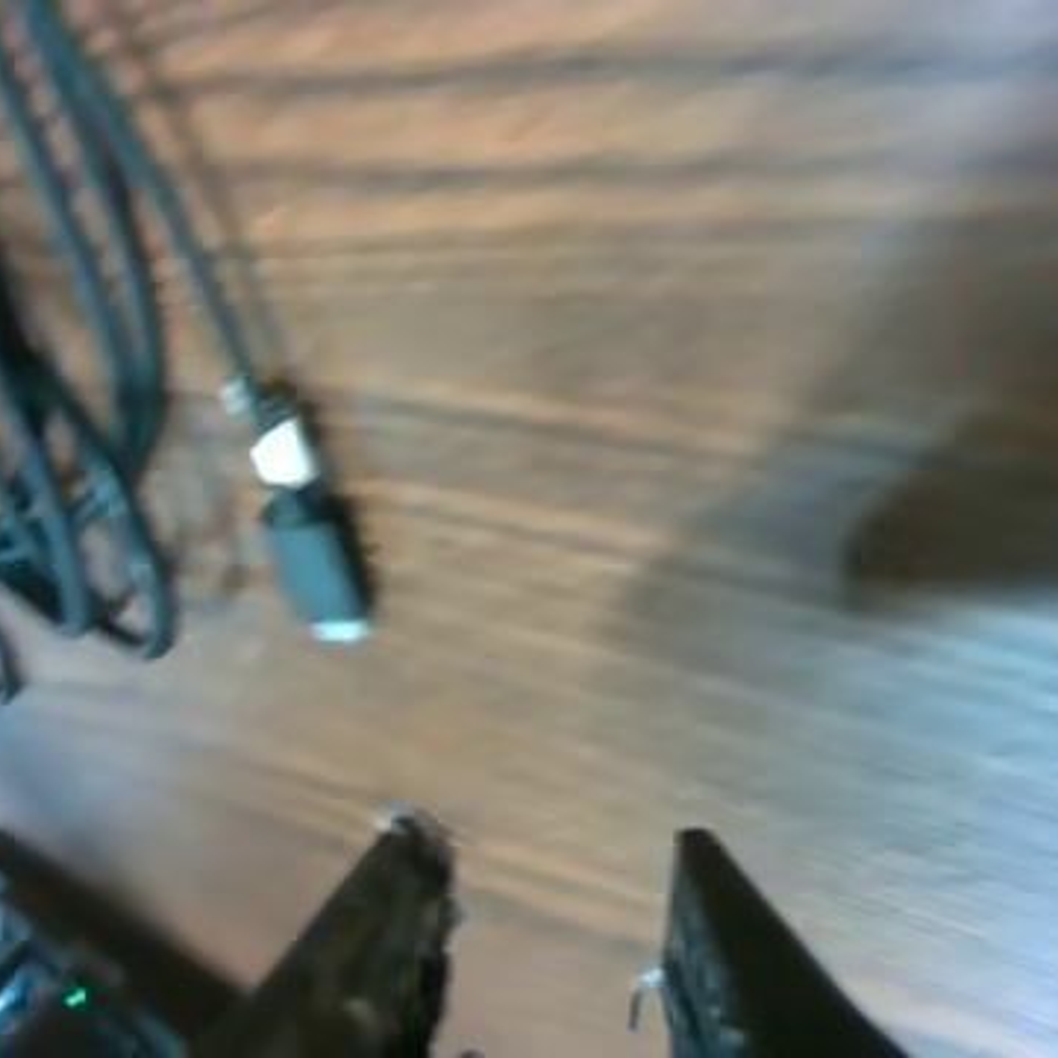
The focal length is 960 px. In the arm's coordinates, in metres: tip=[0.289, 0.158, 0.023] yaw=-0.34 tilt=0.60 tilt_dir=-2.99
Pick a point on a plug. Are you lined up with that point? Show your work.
Plug: pixel (315, 553)
Spot straight below the gripper: (714, 657)
Offset right in the image ≈ -0.063 m
Offset up in the image ≈ -0.007 m (as if seen from straight overhead; perspective puts the point's pixel above the landing spot)
Image right, in the arm's axes = (cos(yaw), sin(yaw)) = (cos(-0.34), sin(-0.34)) = (0.943, -0.333)
Image up, in the arm's axes = (-sin(yaw), cos(yaw)) = (0.333, 0.943)
Move = offset right × image right + offset up × image up = -0.063 × (0.943, -0.333) + (-0.007) × (0.333, 0.943) = (-0.062, 0.014) m
New position = tip + move = (0.289, 0.158) + (-0.062, 0.014) = (0.227, 0.172) m
Distance to move = √((-0.062)² + 0.014²) = 0.064 m
Lined up (within 0.02 m)? 0.064 ≥ 0.02, so no
